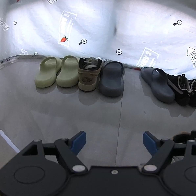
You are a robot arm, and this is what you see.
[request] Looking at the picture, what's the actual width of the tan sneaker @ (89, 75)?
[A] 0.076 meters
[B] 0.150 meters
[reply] [A]
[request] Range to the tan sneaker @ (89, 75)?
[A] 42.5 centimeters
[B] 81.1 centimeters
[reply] [A]
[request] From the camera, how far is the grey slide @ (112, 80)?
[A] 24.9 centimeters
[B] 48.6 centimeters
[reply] [B]
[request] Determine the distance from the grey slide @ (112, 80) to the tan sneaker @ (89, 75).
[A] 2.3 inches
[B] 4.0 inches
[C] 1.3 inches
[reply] [B]
